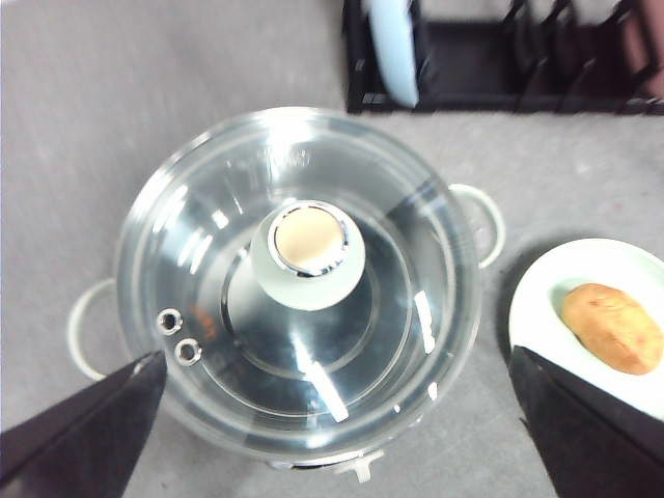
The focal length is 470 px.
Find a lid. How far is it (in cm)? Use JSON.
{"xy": [309, 374], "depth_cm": 40.0}
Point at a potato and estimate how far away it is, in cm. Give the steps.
Position in the image: (607, 321)
Opposite edges: (593, 353), (635, 301)
Span in the image = √((635 - 593)² + (353 - 301)²) = 67 px
Actual span ≈ 6.1 cm
Distance from the camera = focal length · actual span / span in the image = 470 · 6.1 / 67 = 42.8 cm
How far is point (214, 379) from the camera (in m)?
0.33
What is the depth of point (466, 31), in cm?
55.7
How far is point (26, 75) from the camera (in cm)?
50.3
